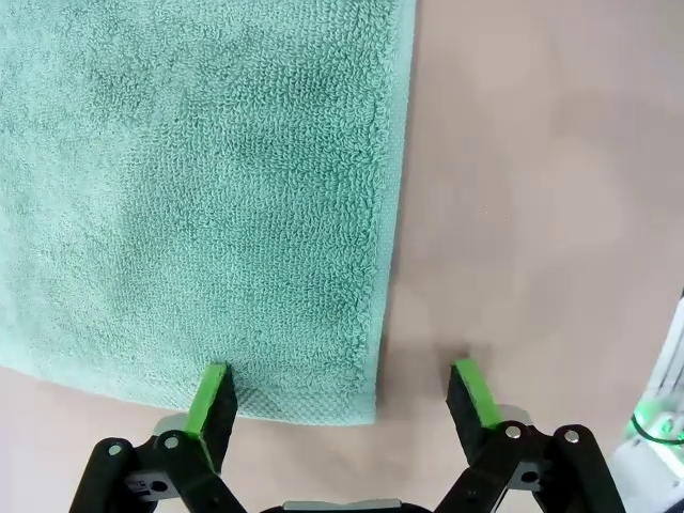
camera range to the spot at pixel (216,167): 12.0cm
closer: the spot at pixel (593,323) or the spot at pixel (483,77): the spot at pixel (483,77)
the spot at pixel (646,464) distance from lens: 27.9cm
